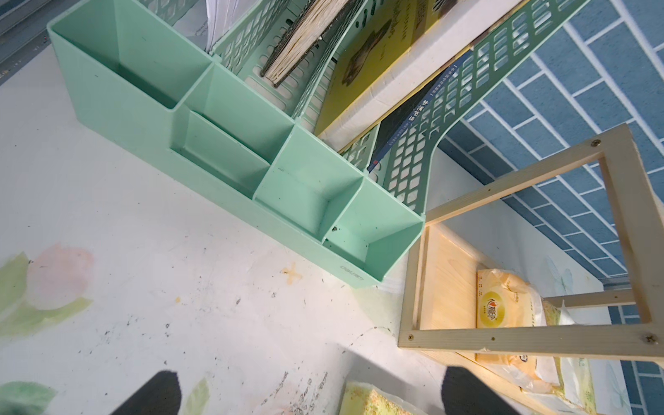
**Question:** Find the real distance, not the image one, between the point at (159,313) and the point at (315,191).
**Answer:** Approx. 7.2 inches

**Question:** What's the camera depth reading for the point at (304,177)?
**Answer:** Approx. 11.8 inches

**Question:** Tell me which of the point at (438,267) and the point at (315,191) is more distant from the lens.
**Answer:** The point at (438,267)

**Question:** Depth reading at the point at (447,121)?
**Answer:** Approx. 14.1 inches

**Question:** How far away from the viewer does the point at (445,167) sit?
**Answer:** Approx. 21.0 inches

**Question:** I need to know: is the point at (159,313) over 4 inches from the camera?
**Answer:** Yep

